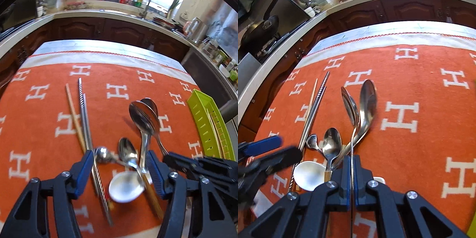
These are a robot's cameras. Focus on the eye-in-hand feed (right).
### what depth is the large steel spoon near column 349, row 105 at
approximately 6.1 in

### I'd like to know the distance between point column 282, row 47 and the large steel spoon near column 349, row 105.
approximately 18.5 in

### Distance from point column 310, row 25 to point column 344, row 229?
approximately 30.5 in

### From the camera, how far is point column 447, row 149?
approximately 4.5 in

### What distance separates point column 310, row 25 from the camera?
approximately 19.7 in

